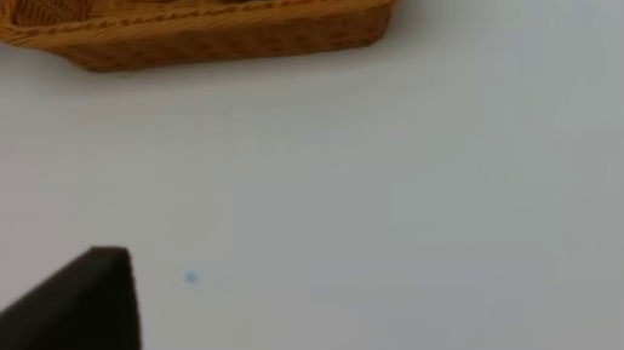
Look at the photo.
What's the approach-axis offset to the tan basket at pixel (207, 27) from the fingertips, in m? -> ~0.362 meters
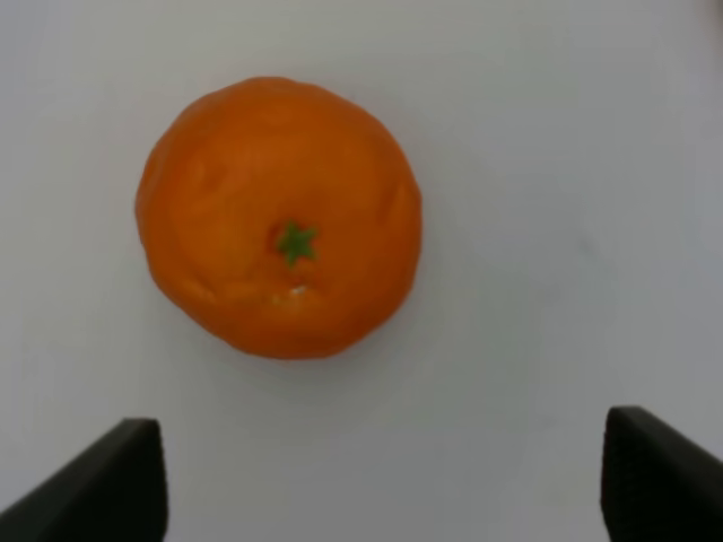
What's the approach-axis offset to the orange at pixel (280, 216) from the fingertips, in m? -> ~0.045 meters
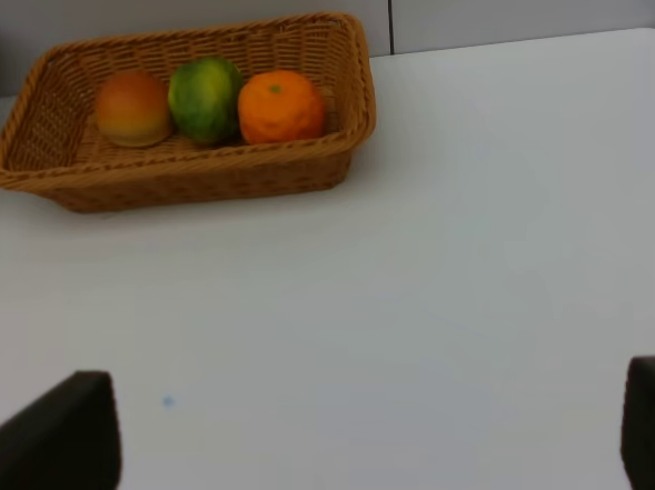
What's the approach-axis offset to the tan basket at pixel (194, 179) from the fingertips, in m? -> ~0.388 meters
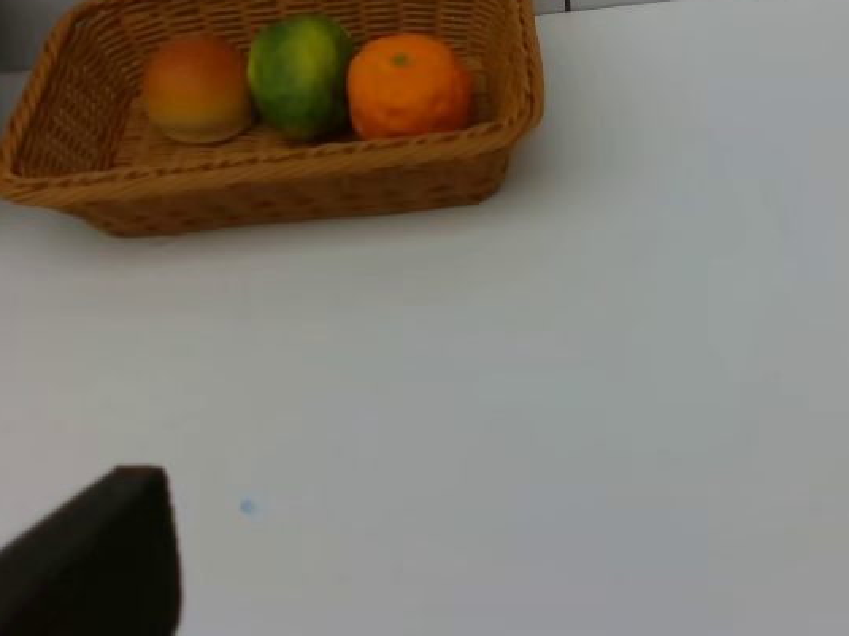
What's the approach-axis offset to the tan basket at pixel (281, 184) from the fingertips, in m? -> ~0.382 meters
